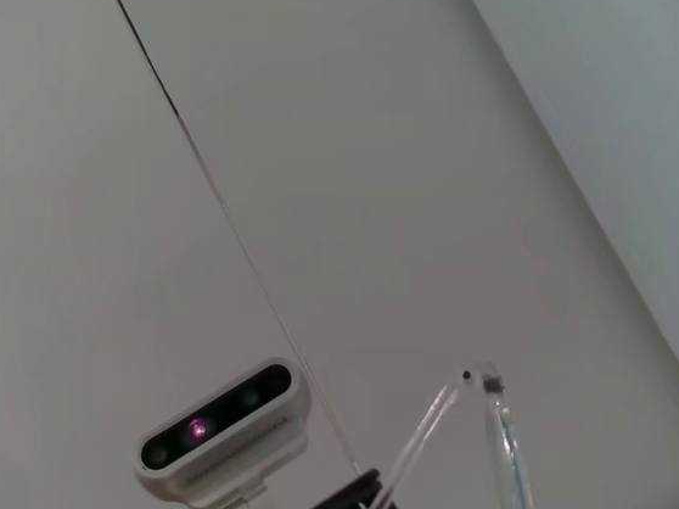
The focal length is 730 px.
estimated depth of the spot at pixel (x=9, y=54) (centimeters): 77
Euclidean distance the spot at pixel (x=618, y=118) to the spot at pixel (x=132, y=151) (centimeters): 48
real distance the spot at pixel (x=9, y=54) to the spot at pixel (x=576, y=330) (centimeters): 66
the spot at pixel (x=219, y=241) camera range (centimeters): 78
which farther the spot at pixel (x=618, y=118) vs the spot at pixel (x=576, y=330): spot at pixel (x=576, y=330)
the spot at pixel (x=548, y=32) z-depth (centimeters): 72
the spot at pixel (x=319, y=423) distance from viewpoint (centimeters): 78
